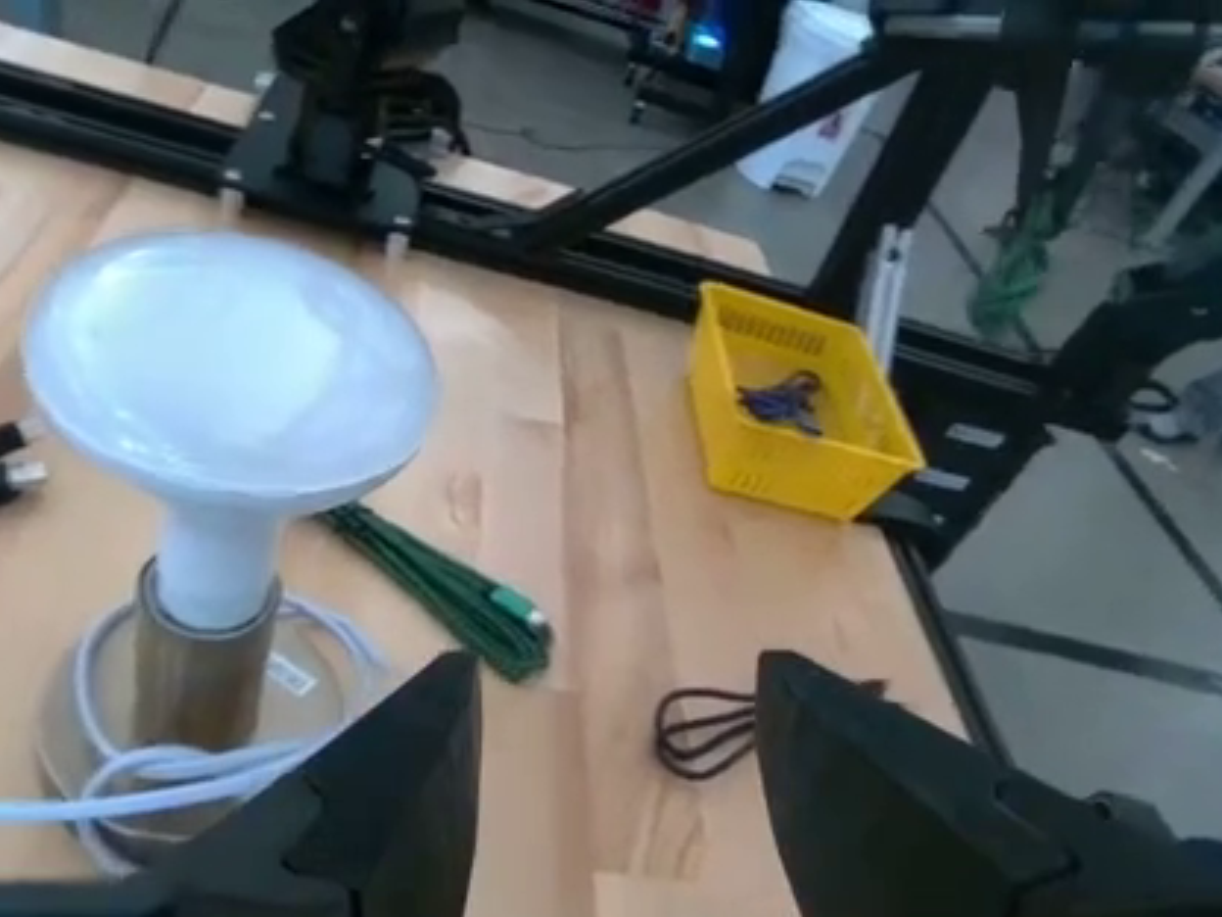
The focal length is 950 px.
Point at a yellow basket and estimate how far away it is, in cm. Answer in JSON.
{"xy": [762, 339], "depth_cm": 62.2}
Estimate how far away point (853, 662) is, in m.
0.467
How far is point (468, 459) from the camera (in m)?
0.492
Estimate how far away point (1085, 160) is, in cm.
38.8
